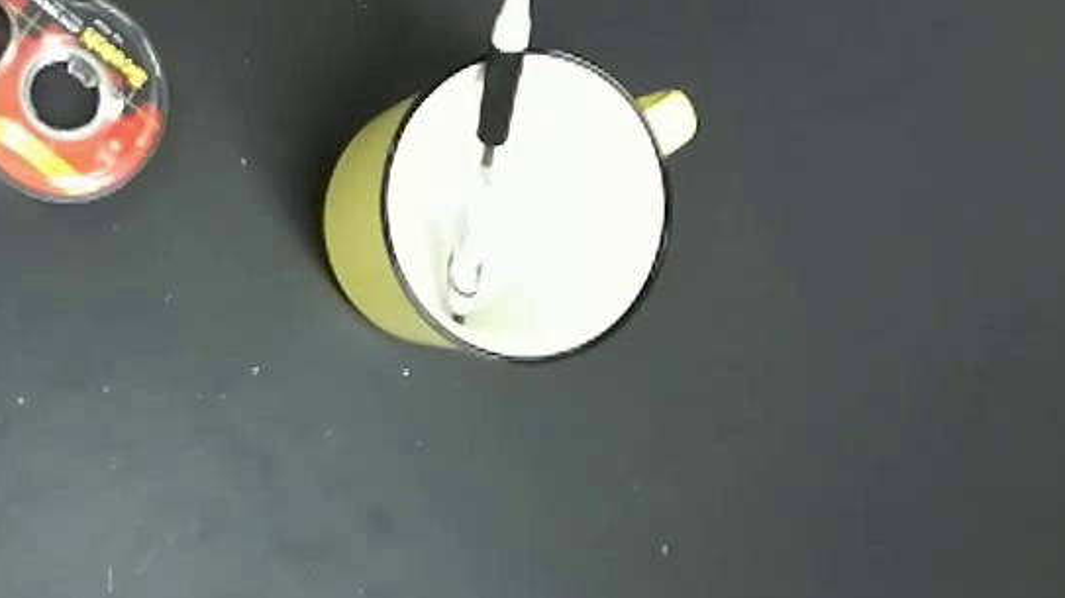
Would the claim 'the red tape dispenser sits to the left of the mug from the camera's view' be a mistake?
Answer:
no
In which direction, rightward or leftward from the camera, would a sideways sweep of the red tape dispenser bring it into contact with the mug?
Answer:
rightward
